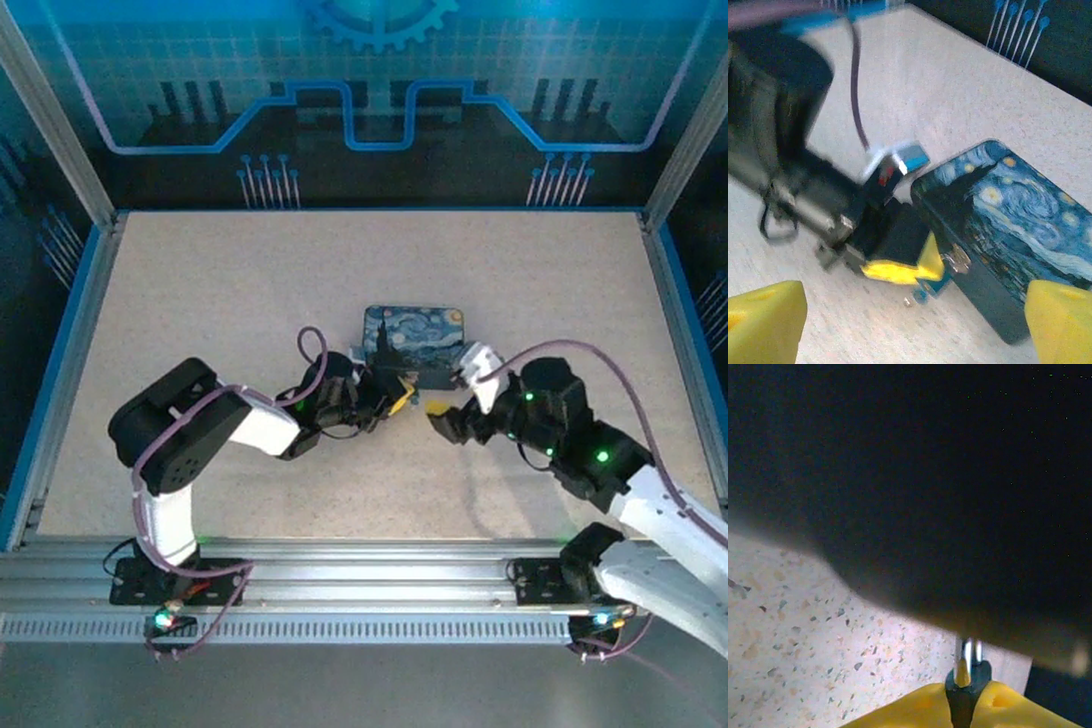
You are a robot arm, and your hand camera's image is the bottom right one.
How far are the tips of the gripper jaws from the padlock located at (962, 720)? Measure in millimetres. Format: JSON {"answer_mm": 11}
